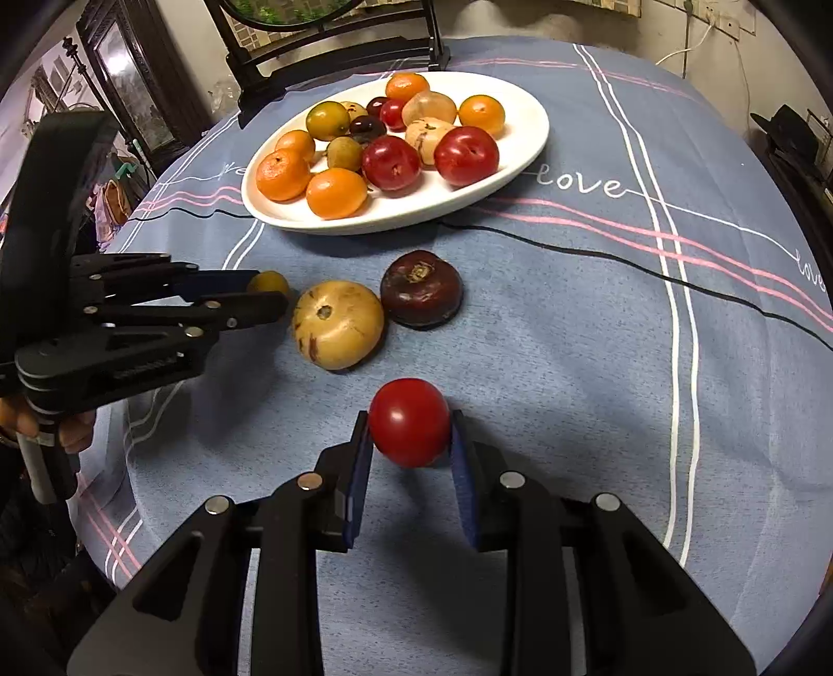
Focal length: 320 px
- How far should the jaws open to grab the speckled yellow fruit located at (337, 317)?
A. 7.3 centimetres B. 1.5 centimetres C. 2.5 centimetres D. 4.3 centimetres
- D
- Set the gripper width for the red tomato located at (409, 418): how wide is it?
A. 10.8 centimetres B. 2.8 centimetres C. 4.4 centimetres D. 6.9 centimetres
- B
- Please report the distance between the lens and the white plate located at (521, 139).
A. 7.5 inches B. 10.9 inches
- A
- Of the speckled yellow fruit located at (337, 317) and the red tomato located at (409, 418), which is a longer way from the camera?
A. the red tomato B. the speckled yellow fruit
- B
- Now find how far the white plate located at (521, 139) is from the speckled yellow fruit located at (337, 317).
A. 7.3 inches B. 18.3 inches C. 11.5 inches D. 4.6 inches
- A
